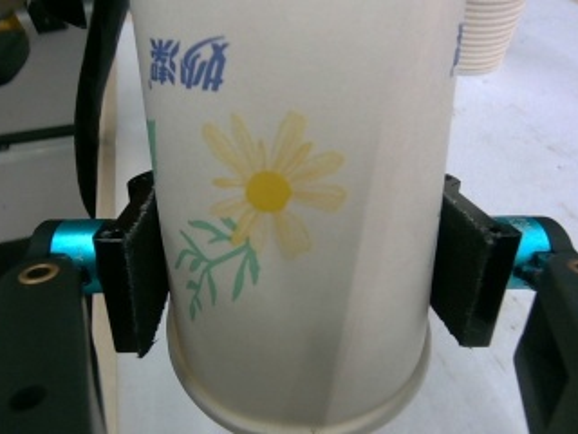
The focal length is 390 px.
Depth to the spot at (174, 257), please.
roughly 8.1cm
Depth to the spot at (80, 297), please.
roughly 6.2cm
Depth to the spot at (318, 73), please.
roughly 5.9cm
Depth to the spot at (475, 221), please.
roughly 8.6cm
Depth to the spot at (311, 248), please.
roughly 7.1cm
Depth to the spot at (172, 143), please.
roughly 6.9cm
